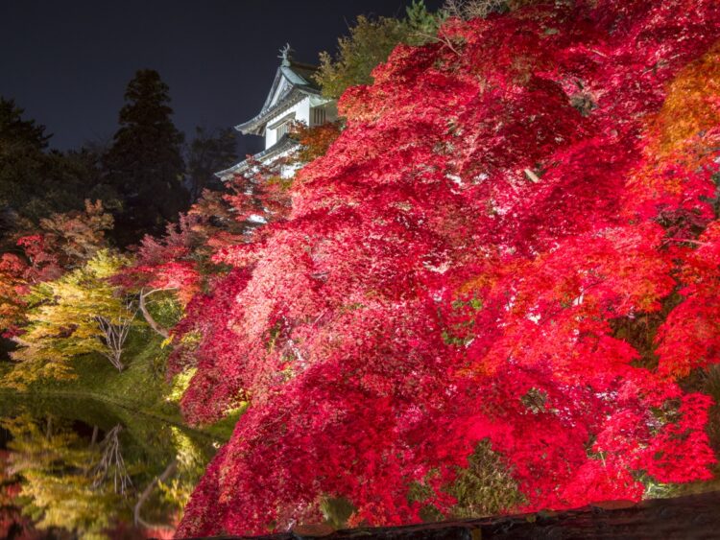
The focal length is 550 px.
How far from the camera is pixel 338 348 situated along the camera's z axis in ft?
17.5

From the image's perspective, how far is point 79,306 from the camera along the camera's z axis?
18.4m

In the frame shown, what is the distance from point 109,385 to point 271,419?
57.4ft

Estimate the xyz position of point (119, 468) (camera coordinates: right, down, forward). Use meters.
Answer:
(-5.49, 4.53, 12.44)

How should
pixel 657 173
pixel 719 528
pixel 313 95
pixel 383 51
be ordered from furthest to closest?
pixel 313 95 → pixel 383 51 → pixel 657 173 → pixel 719 528

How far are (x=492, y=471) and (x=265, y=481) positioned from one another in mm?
3630

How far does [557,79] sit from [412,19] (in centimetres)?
1035

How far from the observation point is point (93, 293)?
18.1m

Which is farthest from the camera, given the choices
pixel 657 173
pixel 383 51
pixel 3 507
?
pixel 383 51

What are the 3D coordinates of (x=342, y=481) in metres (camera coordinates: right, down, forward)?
(-0.17, 1.98, 5.09)

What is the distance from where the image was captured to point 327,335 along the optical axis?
17.9 feet

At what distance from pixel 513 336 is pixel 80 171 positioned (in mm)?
29101

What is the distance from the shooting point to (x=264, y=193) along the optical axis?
51.1ft

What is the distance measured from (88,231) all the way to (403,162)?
1753 centimetres

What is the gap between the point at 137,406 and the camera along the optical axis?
713 inches

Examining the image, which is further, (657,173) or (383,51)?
(383,51)

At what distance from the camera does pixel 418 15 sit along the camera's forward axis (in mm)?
16266

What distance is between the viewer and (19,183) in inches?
1041

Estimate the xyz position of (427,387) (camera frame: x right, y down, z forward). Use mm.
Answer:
(670, 1159, 5395)

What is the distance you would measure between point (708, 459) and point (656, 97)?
138 inches

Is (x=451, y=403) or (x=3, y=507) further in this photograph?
(x=3, y=507)

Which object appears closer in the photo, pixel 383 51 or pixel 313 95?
pixel 383 51

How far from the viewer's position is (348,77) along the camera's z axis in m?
16.1
